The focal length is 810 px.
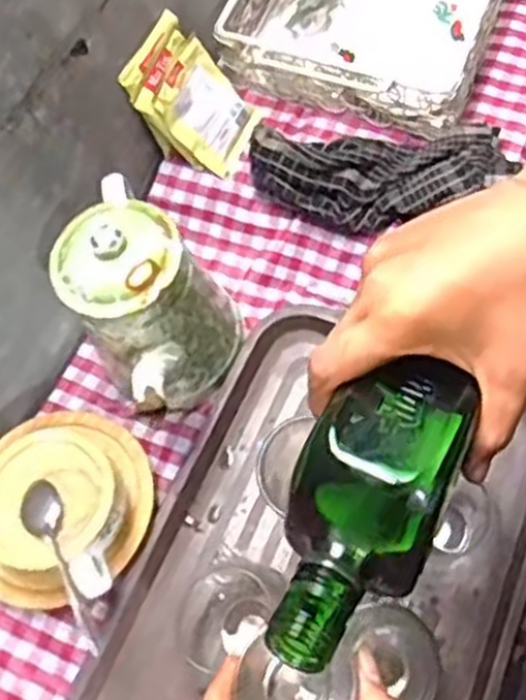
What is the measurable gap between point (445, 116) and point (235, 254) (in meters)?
0.252

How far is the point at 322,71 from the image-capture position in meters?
0.762

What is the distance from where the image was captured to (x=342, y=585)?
1.085ft

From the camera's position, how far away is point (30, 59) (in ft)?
2.021

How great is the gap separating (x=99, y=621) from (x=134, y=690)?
6.0cm

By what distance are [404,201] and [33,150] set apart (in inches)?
12.85

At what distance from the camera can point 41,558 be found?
639mm

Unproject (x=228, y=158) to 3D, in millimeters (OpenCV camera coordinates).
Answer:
(-33, -197, 823)

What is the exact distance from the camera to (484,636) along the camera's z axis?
65.3 centimetres

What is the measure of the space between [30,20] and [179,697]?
0.530 metres

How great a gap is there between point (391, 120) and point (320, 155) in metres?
0.104

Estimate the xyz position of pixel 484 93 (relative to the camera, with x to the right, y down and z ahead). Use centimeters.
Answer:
(23.3, -27.1, 80.9)

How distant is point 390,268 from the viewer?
351mm

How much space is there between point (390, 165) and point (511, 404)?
45.6 centimetres

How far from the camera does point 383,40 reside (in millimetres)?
799

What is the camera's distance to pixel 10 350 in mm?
760

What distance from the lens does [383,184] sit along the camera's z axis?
756 mm

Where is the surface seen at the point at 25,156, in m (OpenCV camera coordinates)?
(-0.183, -0.154, 0.654)
